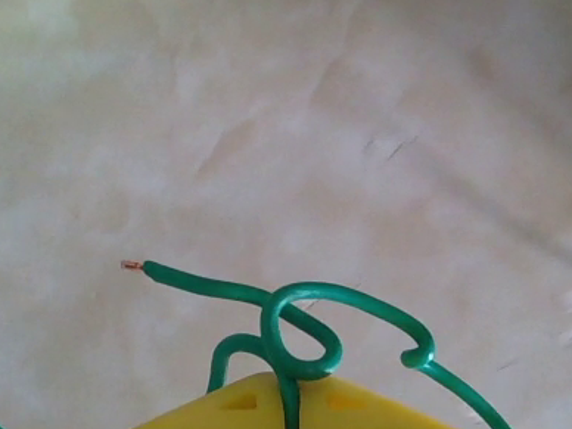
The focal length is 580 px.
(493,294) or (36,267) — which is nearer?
(36,267)

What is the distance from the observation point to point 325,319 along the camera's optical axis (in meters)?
0.15

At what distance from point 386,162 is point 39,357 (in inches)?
4.19

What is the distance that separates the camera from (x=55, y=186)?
0.484 feet

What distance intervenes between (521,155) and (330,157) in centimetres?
6.4

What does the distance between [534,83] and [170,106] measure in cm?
12.2

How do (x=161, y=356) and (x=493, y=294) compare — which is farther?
(x=493, y=294)

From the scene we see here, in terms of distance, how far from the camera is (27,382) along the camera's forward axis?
0.439 ft

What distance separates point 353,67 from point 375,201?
44 millimetres

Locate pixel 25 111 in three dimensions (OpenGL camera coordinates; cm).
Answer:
(-6.8, 2.7, -15.1)

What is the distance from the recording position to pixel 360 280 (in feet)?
0.52

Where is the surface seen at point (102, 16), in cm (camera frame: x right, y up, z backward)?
(-5.3, 5.7, -16.4)

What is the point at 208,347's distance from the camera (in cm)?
14.5

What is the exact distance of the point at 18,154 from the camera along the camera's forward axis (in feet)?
0.48

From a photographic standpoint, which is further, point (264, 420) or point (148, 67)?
point (148, 67)

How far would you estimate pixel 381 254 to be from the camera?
0.16 m

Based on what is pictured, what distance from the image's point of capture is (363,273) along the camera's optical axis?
0.16 m

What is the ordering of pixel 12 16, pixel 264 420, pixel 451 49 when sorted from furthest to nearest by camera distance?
pixel 451 49 > pixel 12 16 > pixel 264 420

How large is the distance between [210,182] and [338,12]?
0.236ft

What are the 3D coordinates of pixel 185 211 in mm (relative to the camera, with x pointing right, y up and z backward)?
(-27, 1, -154)

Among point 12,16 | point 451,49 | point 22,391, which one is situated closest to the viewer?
point 22,391

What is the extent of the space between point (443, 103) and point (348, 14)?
1.64 inches

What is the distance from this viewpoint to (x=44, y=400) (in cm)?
13.4
